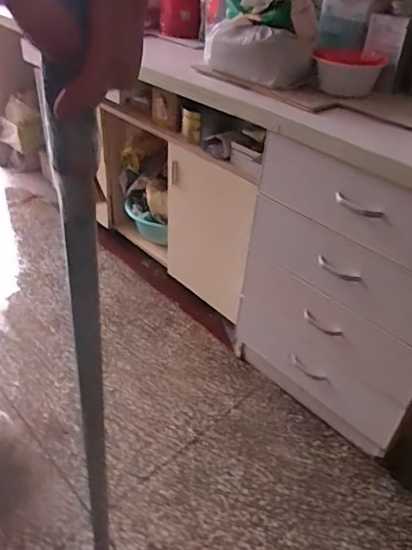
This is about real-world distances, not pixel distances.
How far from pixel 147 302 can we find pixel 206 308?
21.2cm

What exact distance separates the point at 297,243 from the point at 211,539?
2.233 feet

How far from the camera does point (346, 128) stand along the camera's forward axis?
0.93 m

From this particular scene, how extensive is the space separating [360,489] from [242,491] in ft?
0.93

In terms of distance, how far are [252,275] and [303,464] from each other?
48.9cm

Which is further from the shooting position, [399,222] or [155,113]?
[155,113]

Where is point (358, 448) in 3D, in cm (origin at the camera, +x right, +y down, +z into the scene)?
(39.0, 44.4, 123.6)

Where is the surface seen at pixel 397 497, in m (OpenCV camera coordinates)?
(0.453, 0.526, 1.144)

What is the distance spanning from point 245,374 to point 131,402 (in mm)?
338

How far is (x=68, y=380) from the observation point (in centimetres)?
136.1

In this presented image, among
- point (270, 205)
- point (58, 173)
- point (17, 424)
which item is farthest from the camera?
point (17, 424)

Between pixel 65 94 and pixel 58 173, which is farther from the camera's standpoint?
pixel 58 173

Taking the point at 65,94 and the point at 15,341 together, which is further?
the point at 15,341

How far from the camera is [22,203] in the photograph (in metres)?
2.04

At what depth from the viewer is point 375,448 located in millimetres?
1189

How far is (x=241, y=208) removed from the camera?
1.21m

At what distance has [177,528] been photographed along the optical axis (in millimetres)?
1083

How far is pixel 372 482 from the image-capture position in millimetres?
1170

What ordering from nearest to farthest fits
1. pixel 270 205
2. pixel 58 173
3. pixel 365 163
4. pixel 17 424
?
pixel 58 173
pixel 365 163
pixel 270 205
pixel 17 424

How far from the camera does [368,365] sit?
1.07 metres

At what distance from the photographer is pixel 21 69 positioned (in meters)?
1.92

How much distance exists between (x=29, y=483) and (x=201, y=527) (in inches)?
16.47

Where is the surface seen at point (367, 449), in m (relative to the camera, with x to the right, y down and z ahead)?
(0.407, 0.437, 1.213)
